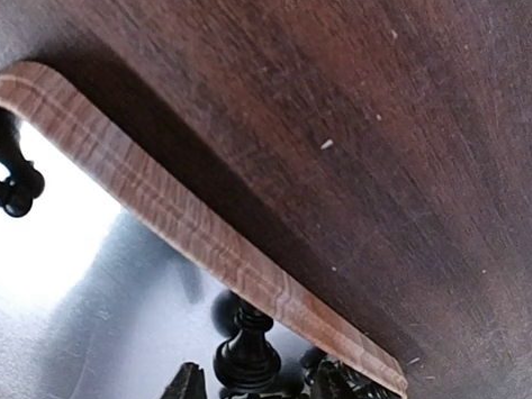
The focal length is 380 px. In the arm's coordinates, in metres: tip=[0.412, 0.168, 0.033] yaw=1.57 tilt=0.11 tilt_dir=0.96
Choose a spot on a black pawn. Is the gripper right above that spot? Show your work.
Black pawn: pixel (248, 363)
Going straight down, the gripper lands at: (254, 349)
Offset right in the image ≈ -0.003 m
Offset up in the image ≈ -0.004 m
Image right, in the arm's axes = (cos(yaw), sin(yaw)) = (cos(1.57), sin(1.57)) = (0.001, 1.000)
Image up, in the arm's axes = (-sin(yaw), cos(yaw)) = (-1.000, 0.001)
Move = offset right * image right + offset up * image up = -0.003 * (0.001, 1.000) + (-0.004) * (-1.000, 0.001) = (0.004, -0.003) m
New position = tip + move = (0.412, 0.168) + (0.004, -0.003) = (0.416, 0.165) m
Distance to move = sqrt(0.004^2 + (-0.003)^2) = 0.005 m
Lined up (within 0.02 m)? 0.005 < 0.02, so yes
